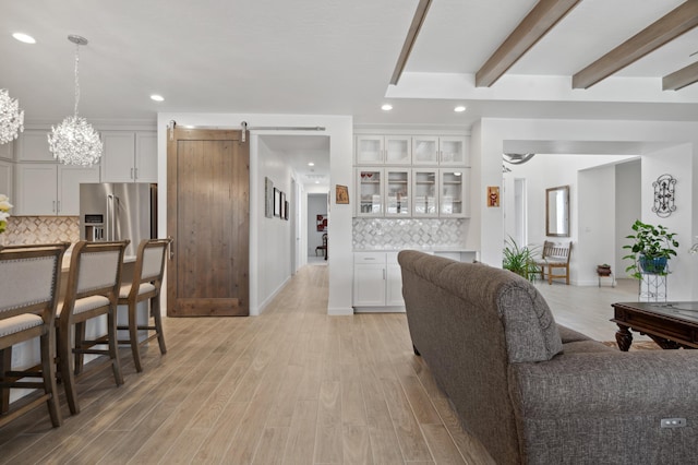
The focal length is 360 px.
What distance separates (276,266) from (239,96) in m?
2.94

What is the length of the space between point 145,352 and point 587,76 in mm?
5116

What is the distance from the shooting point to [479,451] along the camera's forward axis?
1731 millimetres

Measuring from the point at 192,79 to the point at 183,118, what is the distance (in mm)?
1135

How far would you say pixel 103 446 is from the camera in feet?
5.78

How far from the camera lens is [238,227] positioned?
15.2ft

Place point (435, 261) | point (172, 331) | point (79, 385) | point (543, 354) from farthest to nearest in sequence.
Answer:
point (172, 331) > point (79, 385) > point (435, 261) > point (543, 354)

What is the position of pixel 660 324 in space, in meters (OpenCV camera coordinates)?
(2.05, 0.61, 2.38)

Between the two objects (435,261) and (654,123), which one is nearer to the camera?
(435,261)

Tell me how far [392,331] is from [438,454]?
87.1 inches

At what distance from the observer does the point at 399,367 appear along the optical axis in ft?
9.26

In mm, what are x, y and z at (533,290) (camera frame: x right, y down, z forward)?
(649, 205, 1269)

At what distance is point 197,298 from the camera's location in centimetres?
457

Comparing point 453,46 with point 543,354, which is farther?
point 453,46

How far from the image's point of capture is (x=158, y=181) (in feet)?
15.1

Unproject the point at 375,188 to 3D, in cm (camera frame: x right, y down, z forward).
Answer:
(38, -63, 518)

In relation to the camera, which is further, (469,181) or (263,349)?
(469,181)

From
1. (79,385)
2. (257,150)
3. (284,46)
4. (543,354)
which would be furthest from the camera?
(257,150)

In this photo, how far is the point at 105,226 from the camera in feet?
15.5

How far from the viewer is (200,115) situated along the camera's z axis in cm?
465

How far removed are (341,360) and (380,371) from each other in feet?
1.27

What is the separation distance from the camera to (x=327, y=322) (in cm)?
429

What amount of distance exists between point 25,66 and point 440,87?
4.05 m
